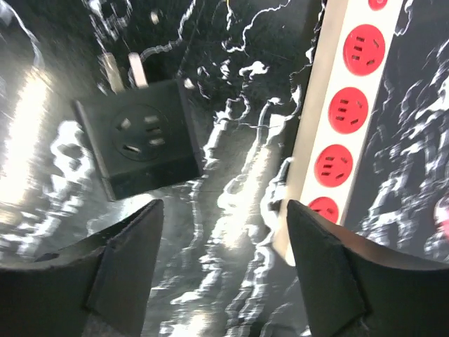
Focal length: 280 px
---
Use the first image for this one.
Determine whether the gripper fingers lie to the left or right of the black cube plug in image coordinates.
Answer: Right
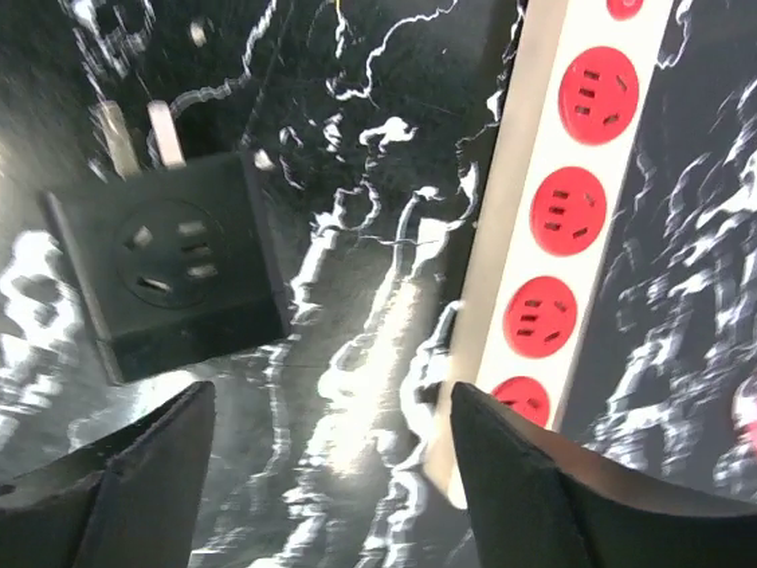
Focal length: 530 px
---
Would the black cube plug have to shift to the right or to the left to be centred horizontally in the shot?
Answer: Right
